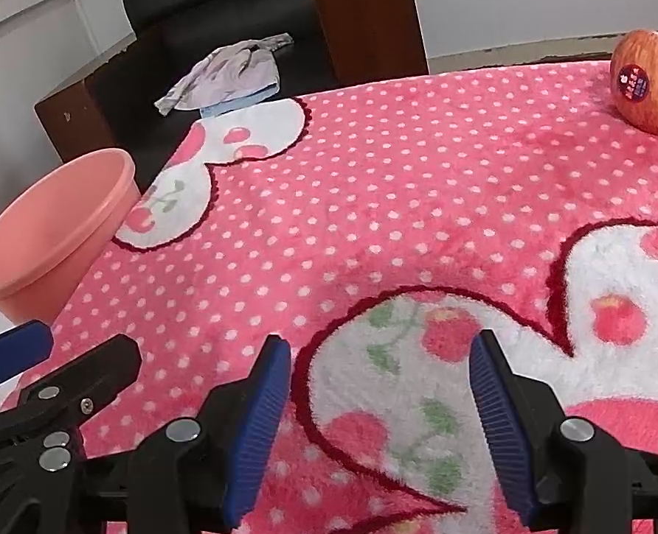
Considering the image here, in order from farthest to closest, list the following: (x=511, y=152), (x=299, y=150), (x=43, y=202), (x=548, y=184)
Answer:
(x=43, y=202) > (x=299, y=150) > (x=511, y=152) > (x=548, y=184)

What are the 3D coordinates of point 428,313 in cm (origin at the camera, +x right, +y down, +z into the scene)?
(4.9, 2.4, 22.2)

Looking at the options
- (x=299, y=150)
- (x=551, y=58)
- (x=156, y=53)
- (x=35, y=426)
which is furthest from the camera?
(x=551, y=58)

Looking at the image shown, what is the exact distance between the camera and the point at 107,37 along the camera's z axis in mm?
1465

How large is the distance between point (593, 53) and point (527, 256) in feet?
5.45

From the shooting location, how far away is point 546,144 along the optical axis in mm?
288

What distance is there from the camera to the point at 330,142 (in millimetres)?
374

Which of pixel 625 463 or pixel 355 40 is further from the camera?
pixel 355 40

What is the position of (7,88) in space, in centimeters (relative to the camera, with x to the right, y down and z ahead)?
(-105.9, -53.1, 110.7)

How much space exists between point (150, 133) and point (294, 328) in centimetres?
89.0

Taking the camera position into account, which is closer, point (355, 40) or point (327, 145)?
point (327, 145)

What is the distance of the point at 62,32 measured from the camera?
131.7 centimetres

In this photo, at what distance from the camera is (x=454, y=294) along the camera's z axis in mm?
226

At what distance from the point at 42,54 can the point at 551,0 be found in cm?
183.5

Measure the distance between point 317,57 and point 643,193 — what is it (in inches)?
36.74

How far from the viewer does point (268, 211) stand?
32.7 cm

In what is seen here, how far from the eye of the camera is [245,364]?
233 millimetres

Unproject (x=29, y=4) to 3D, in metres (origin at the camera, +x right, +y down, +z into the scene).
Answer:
(-1.074, -0.858, 1.116)

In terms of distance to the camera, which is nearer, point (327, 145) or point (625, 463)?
point (625, 463)

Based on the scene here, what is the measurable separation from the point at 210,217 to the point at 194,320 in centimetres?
10.4

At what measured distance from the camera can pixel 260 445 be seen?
9.4cm

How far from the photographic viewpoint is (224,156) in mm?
414

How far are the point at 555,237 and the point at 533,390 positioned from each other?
0.539 ft
